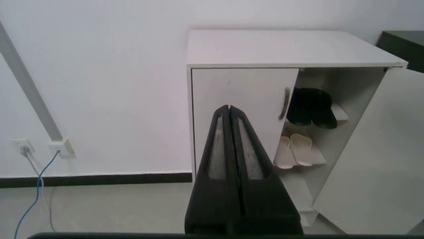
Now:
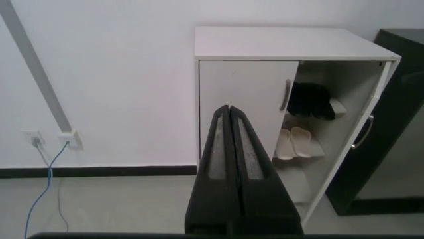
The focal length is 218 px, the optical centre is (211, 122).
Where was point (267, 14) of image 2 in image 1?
[264, 16]
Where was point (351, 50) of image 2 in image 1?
[354, 56]
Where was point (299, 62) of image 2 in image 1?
[299, 69]
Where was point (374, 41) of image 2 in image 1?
[377, 44]
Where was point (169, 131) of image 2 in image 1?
[165, 138]
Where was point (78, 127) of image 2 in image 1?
[69, 135]
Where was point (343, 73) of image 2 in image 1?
[345, 78]
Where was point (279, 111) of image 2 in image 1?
[278, 120]
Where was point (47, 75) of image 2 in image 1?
[34, 82]
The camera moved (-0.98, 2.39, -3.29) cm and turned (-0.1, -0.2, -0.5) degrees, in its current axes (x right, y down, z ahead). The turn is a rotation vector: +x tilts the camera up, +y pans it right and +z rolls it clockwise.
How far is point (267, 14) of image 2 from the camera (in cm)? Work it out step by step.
Same point in image 1: (264, 16)
Lens distortion: small
With the camera's turn undone = (264, 16) rotated by (0.1, 0.2, 0.5) degrees = (266, 16)
Disparity in y = 16 − 14 = 2 px, too small to triangulate
Estimated depth ≈ 64.9 cm
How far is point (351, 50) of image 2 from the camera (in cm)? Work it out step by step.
Same point in image 1: (354, 56)
Lens distortion: small
With the camera's turn undone = (354, 56) rotated by (0.1, 0.2, 0.5) degrees = (356, 57)
Disparity in y = 57 − 50 = 7 px, too small to triangulate
Estimated depth ≈ 50.3 cm
